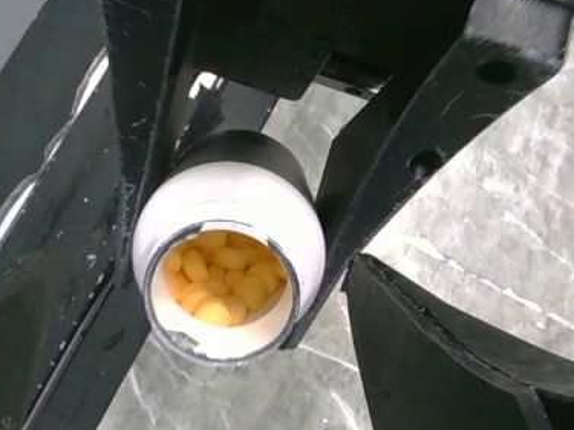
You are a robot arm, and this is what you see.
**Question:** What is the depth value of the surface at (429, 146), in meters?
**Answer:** 0.147 meters

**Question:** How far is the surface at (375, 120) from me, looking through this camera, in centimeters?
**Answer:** 16.6 centimeters

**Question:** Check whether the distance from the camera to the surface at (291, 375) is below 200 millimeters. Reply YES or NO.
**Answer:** NO

